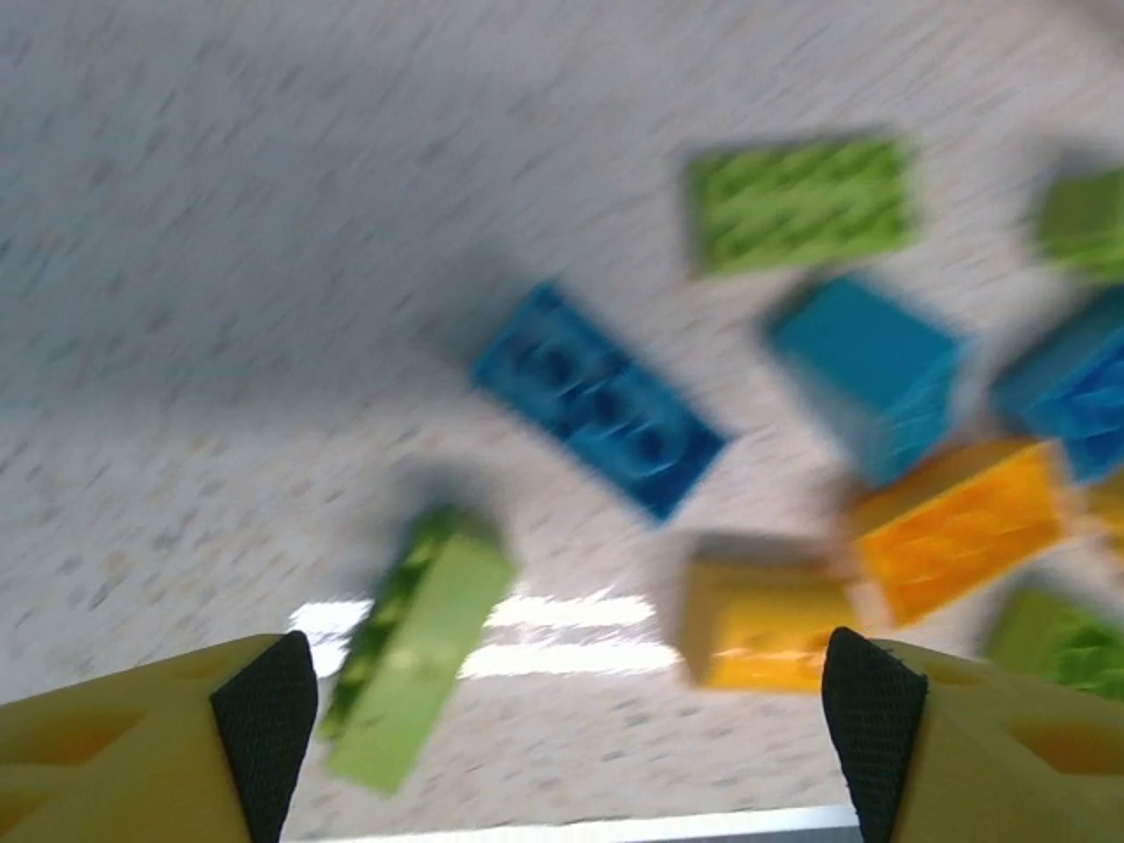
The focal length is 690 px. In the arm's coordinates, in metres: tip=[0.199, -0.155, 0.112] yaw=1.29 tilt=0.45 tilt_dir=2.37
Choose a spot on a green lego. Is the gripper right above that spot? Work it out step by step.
Green lego: at (424, 627)
Going straight down, the gripper lands at: (493, 516)
Gap right in the picture ≈ -0.019 m
Gap up in the picture ≈ -0.019 m
Picture right, in the arm's axes = (cos(yaw), sin(yaw)) = (cos(1.29), sin(1.29)) = (0.277, 0.961)
Picture up, in the arm's axes = (-sin(yaw), cos(yaw)) = (-0.961, 0.277)
Move = gap right × picture right + gap up × picture up = -0.019 × (0.277, 0.961) + (-0.019) × (-0.961, 0.277) = (0.013, -0.024) m
New position = tip + move = (0.199, -0.155) + (0.013, -0.024) = (0.212, -0.179) m
Distance to move = √(0.013² + (-0.024)²) = 0.027 m
Lined up (within 0.02 m)? 0.027 ≥ 0.02, so no
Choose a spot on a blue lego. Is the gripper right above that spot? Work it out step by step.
Blue lego: at (552, 364)
Going straight down, the gripper lands at: (493, 516)
Gap right in the picture ≈ 0.013 m
Gap up in the picture ≈ 0.041 m
Picture right, in the arm's axes = (cos(yaw), sin(yaw)) = (cos(1.29), sin(1.29)) = (0.277, 0.961)
Picture up, in the arm's axes = (-sin(yaw), cos(yaw)) = (-0.961, 0.277)
Move = gap right × picture right + gap up × picture up = 0.013 × (0.277, 0.961) + 0.041 × (-0.961, 0.277) = (-0.036, 0.024) m
New position = tip + move = (0.199, -0.155) + (-0.036, 0.024) = (0.163, -0.131) m
Distance to move = √((-0.036)² + 0.024²) = 0.043 m
Lined up (within 0.02 m)? 0.043 ≥ 0.02, so no
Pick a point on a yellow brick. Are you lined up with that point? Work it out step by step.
Yellow brick: at (938, 534)
Going straight down, the gripper lands at: (493, 516)
Gap right in the picture ≈ 0.126 m
Gap up in the picture ≈ -0.007 m
Picture right, in the arm's axes = (cos(yaw), sin(yaw)) = (cos(1.29), sin(1.29)) = (0.277, 0.961)
Picture up, in the arm's axes = (-sin(yaw), cos(yaw)) = (-0.961, 0.277)
Move = gap right × picture right + gap up × picture up = 0.126 × (0.277, 0.961) + (-0.007) × (-0.961, 0.277) = (0.042, 0.119) m
New position = tip + move = (0.199, -0.155) + (0.042, 0.119) = (0.241, -0.036) m
Distance to move = √(0.042² + 0.119²) = 0.126 m
Lined up (within 0.02 m)? 0.126 ≥ 0.02, so no
